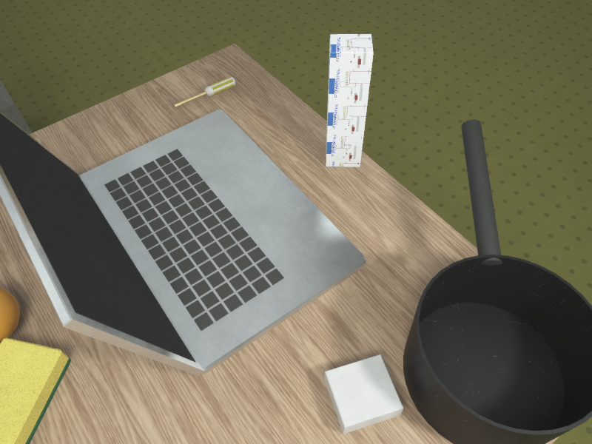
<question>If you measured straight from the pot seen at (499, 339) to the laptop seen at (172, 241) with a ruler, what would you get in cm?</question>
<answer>The distance separating the pot seen at (499, 339) and the laptop seen at (172, 241) is roughly 39.2 centimeters.</answer>
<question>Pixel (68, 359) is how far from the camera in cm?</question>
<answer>The distance from the camera to pixel (68, 359) is 53.6 centimeters.</answer>
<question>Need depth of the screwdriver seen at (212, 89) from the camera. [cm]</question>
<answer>Measured from the camera, the screwdriver seen at (212, 89) is 78.8 centimeters away.</answer>
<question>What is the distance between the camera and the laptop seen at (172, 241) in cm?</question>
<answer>The estimated depth of the laptop seen at (172, 241) from the camera is 61.6 centimeters.</answer>
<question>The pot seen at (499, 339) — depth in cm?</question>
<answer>In this image, the depth of the pot seen at (499, 339) is roughly 54.1 centimeters.</answer>
